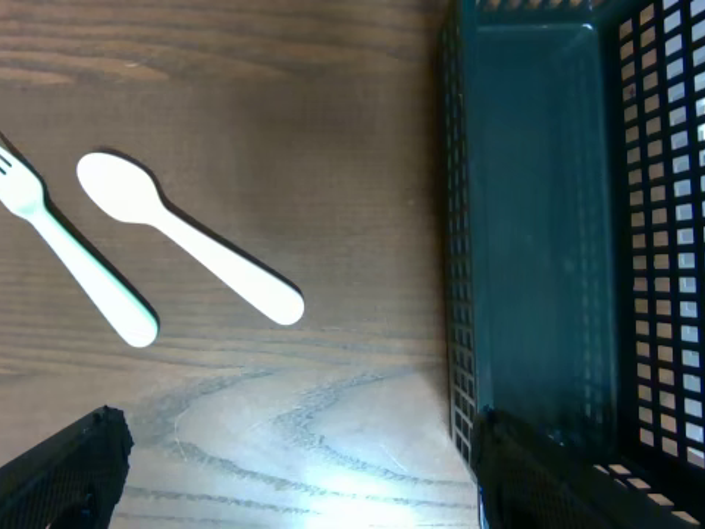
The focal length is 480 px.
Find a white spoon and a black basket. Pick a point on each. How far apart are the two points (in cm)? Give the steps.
White spoon: at (118, 184), depth: about 29.2 cm
Black basket: at (604, 153), depth: about 28.9 cm
Offset in the image plane: about 29.8 cm
Depth offset = 29.2 - 28.9 = 0.3 cm
Straight-line distance = sqrt(offset in the image plane^2 + depth offset^2) = sqrt(29.8^2 + 0.3^2) = 29.8 cm
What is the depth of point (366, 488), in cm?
28.9
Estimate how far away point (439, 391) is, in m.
0.291
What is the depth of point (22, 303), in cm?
29.3
